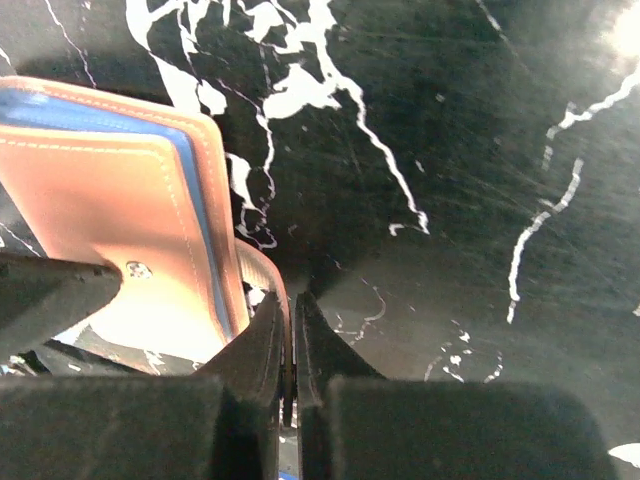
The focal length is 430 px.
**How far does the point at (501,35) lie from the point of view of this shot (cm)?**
I'd estimate 8 centimeters.

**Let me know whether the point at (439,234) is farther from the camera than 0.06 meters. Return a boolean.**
true

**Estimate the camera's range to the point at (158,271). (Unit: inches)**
I'd estimate 5 inches.

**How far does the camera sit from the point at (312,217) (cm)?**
Close to 12 centimeters.

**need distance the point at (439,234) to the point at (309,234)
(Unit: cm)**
That's roughly 4 centimeters.

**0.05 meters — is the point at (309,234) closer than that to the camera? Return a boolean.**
false

